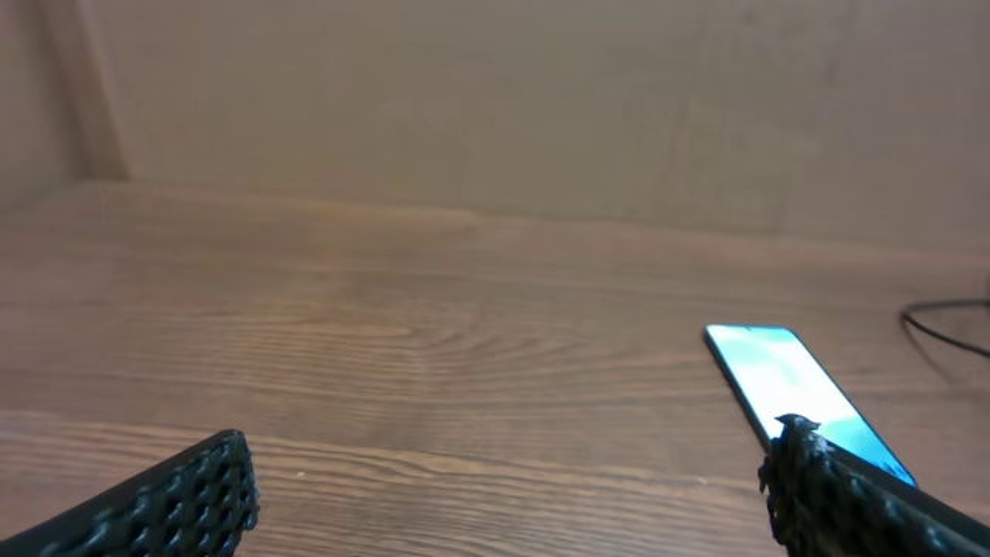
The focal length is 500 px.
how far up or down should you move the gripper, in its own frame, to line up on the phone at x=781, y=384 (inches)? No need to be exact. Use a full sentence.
The TCP, moving up or down in the gripper frame to center on the phone at x=781, y=384, needs to go 6 in down.
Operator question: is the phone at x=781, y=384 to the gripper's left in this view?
No
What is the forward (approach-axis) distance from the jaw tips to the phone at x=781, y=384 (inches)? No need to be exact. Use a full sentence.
The fingertips would draw even with the phone at x=781, y=384 after a forward move of 9 in.
